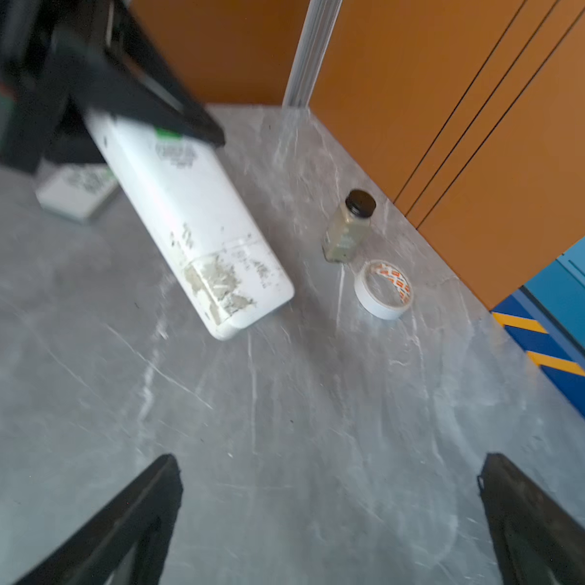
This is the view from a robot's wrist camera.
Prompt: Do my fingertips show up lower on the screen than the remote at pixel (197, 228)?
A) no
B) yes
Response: B)

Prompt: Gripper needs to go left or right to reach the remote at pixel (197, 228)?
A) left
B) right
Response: A)

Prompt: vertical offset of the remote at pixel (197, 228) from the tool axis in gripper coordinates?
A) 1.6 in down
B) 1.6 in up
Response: B)

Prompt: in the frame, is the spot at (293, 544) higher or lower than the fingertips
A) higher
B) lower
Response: B)

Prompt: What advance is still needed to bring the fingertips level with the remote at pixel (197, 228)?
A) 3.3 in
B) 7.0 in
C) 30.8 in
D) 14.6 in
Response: A)

